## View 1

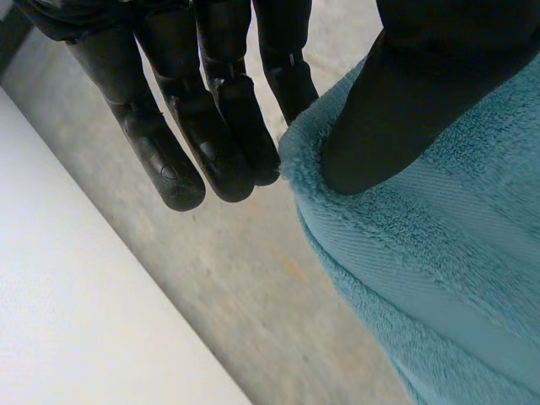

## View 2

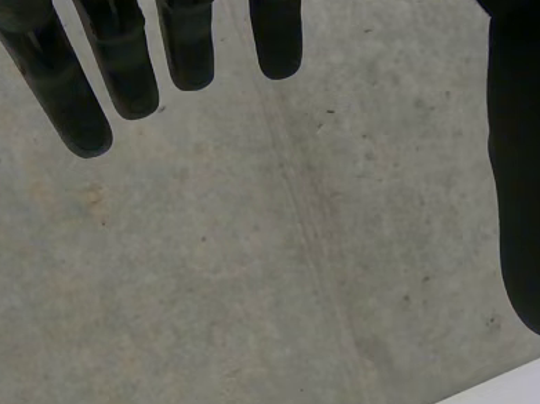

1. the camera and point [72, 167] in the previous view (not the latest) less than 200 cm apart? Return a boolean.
true
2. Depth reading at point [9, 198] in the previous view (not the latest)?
around 64.1 cm
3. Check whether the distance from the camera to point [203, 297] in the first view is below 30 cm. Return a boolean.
false
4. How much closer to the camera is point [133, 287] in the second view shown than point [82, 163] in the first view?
11.9 cm
